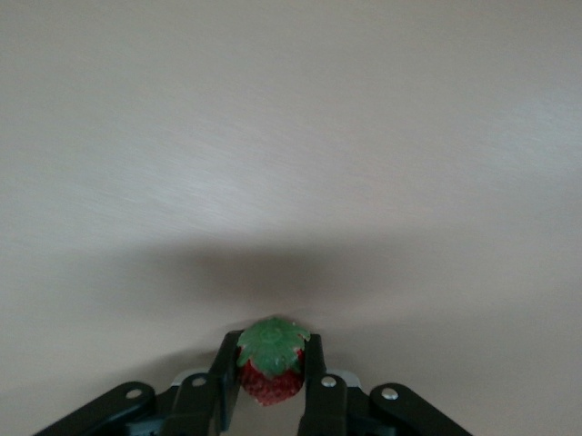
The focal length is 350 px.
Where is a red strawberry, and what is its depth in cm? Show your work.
Location: (271, 345)
Opposite edges: (264, 405), (277, 318)
Size in pixels = sqrt((277 - 264)^2 + (405 - 318)^2) = 88 px
Physical size ≈ 3.5 cm
Depth = focal length * physical size / size in pixels = 350 * 3.5 / 88 = 13.9 cm
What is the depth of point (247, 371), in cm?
13.5
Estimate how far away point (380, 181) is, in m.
0.171
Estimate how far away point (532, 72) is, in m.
0.184
